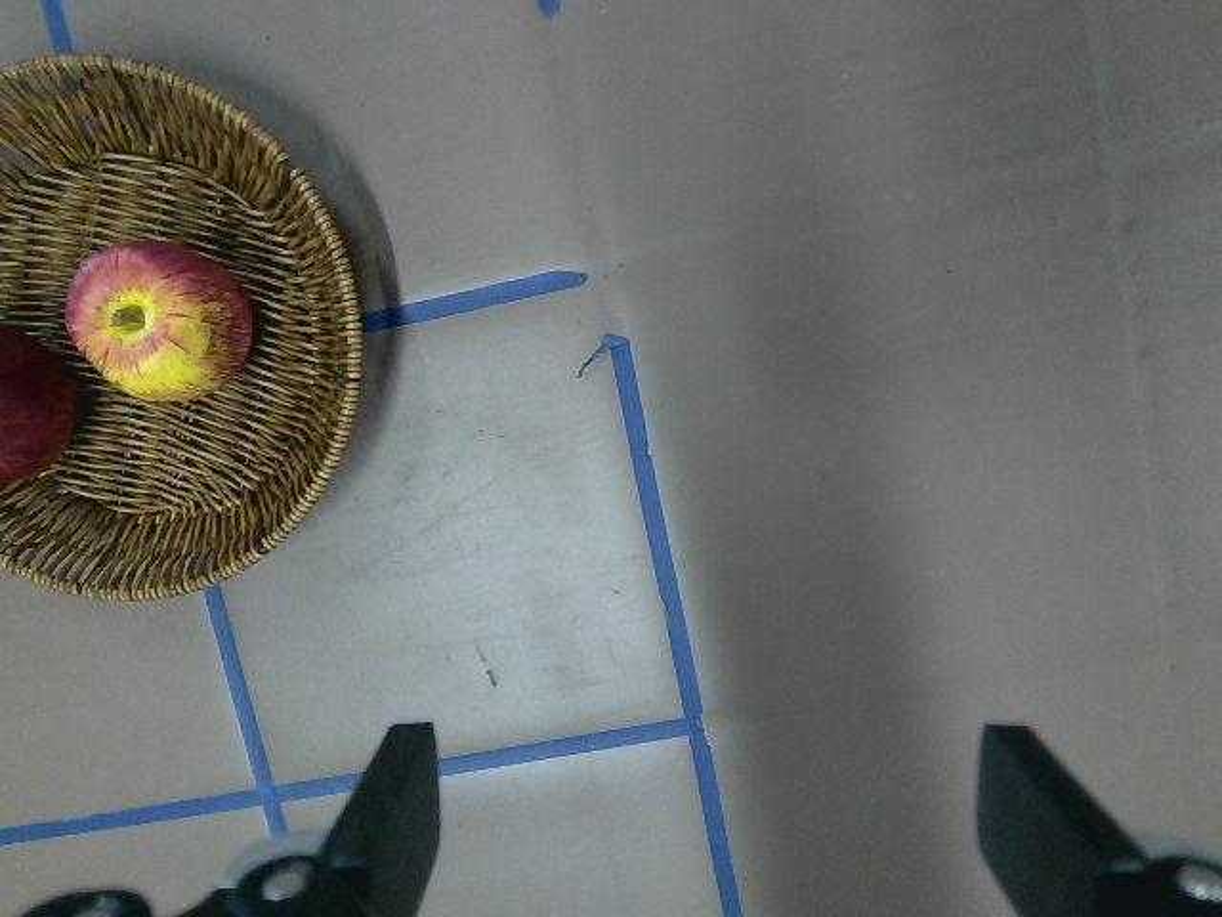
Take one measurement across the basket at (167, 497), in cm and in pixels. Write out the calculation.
True span ≈ 23.5 cm
Opposite edges: (181, 77), (181, 593)
Span in the image = 593 - 77 = 516 px
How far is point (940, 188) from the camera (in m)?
0.411
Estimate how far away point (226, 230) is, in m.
0.427
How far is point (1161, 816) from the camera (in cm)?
44.7
